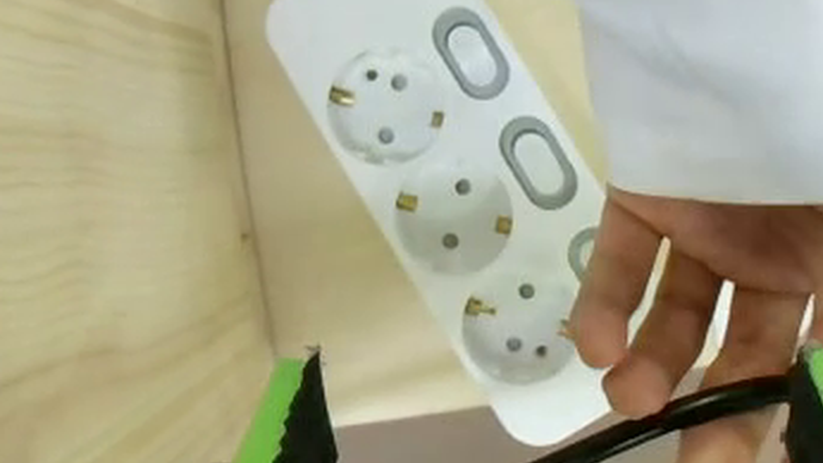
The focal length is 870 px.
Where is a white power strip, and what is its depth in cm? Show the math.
Position in the image: (444, 132)
Endpoints: (384, 232), (561, 124)
Size in the image = √((561 − 384)² + (232 − 124)²) = 207 px
True size ≈ 6.8 cm
Distance from the camera = focal length × true size ÷ size in the image = 870 × 6.8 ÷ 207 = 28.6 cm
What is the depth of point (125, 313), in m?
0.197
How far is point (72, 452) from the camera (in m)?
0.156
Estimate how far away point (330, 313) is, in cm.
31.8
